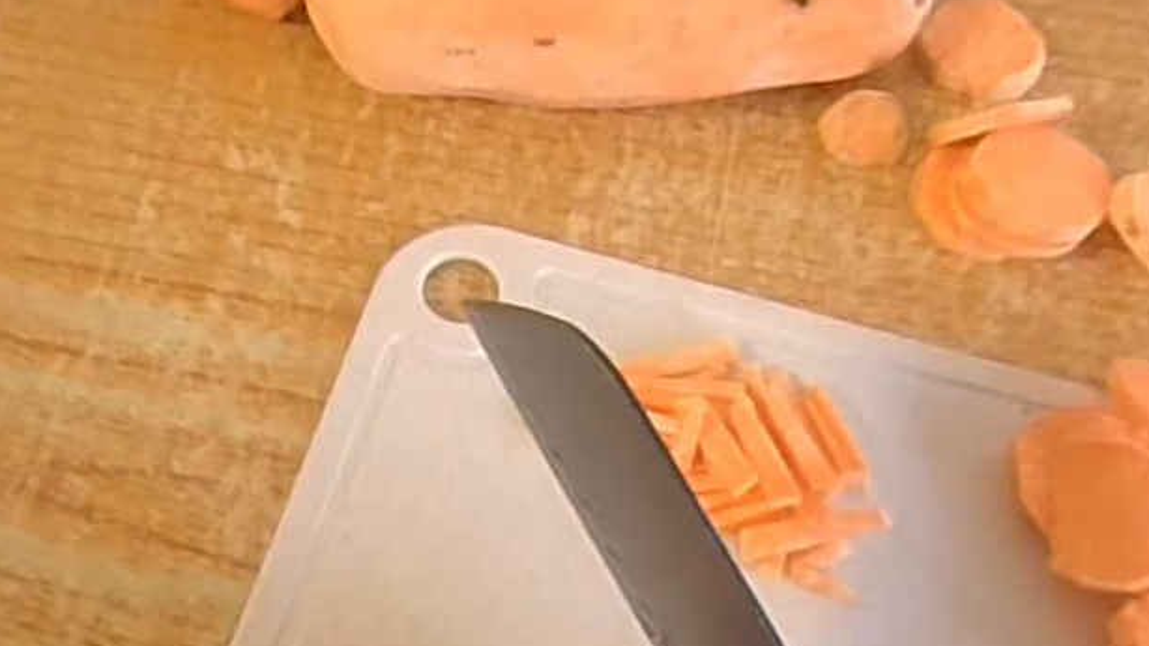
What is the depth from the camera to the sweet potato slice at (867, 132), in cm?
31.4
